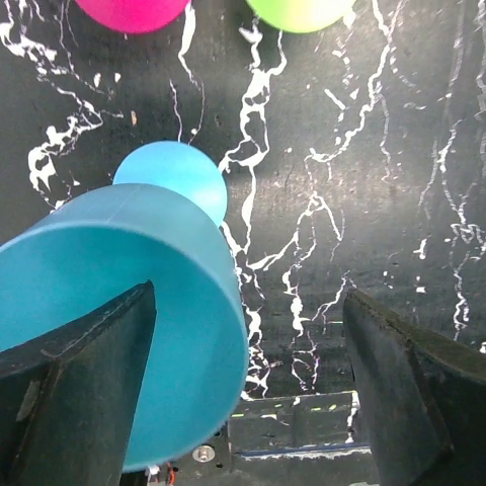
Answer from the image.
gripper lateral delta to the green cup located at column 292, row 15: 2.3cm to the right.
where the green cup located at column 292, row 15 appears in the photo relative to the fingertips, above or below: Above.
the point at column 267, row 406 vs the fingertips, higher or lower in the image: Lower.
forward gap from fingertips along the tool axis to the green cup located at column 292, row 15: 16.0cm.
